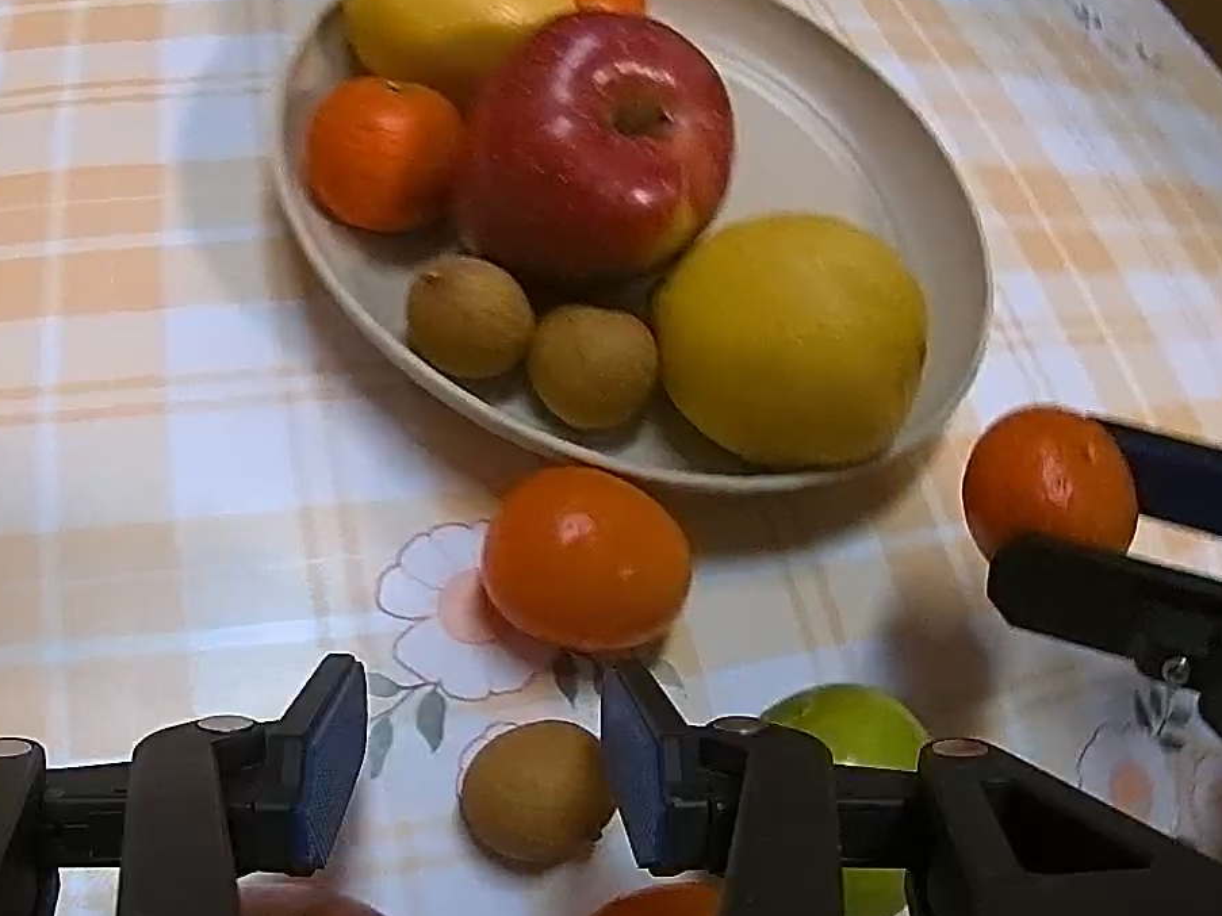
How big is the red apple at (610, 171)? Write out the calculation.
True size ~ 5.6 cm
Edges: (498, 66), (688, 244)
Size in the image = sqrt((688 - 498)**2 + (244 - 66)**2) = 260 px
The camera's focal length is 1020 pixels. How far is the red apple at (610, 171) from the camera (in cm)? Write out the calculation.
Distance from the camera = focal length * true size / size in the image = 1020 * 5.6 / 260 = 22.0 cm
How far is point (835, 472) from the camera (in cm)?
20.8
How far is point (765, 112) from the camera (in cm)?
29.8
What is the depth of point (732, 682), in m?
0.209
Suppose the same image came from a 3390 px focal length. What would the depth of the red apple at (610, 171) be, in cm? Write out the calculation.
Distance from the camera = focal length * true size / size in the image = 3390 * 5.6 / 260 = 73.0 cm
